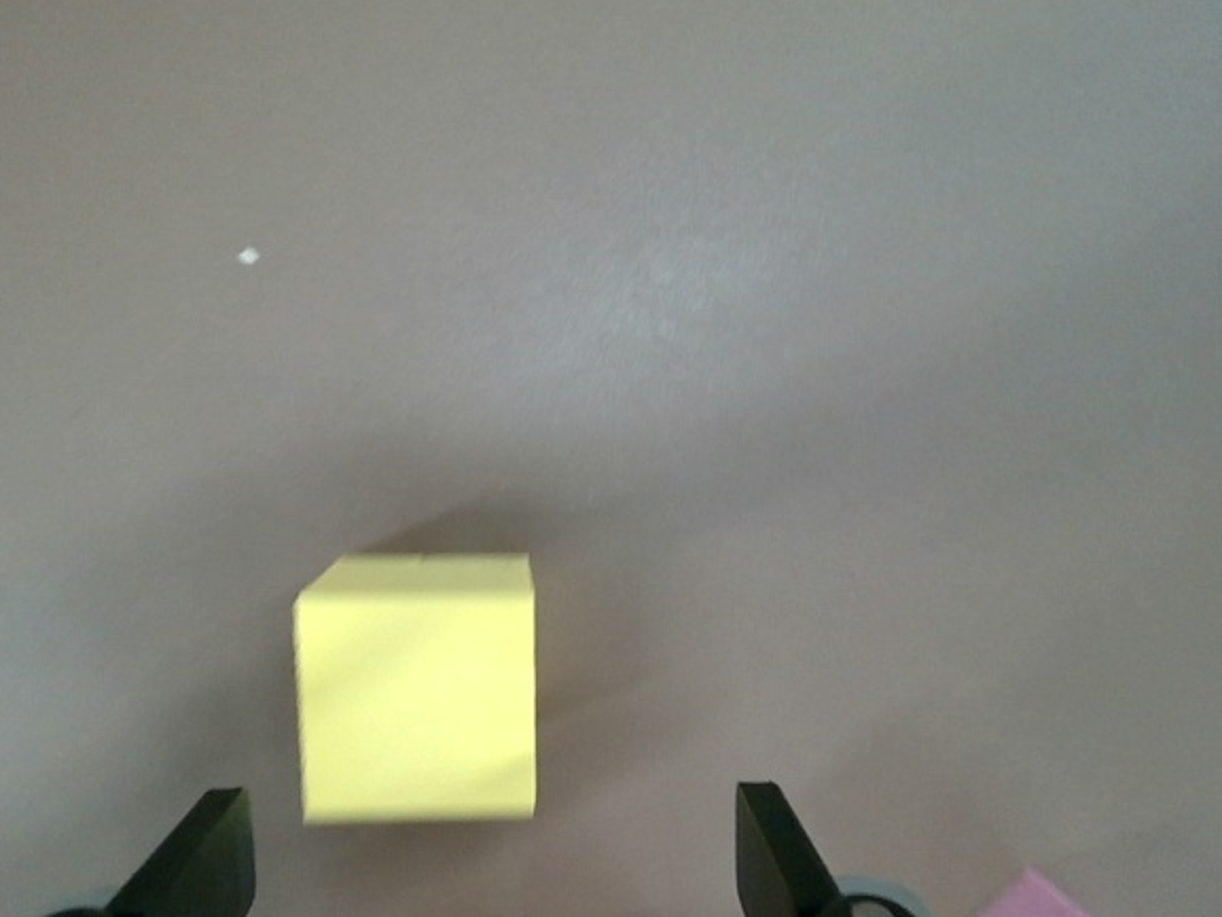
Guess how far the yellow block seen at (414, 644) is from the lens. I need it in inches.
approx. 8.8in
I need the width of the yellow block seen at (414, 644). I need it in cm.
approx. 6.4cm
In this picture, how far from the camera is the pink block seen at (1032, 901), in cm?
approx. 28.6cm
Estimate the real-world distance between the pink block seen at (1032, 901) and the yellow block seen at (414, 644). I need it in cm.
approx. 23.9cm
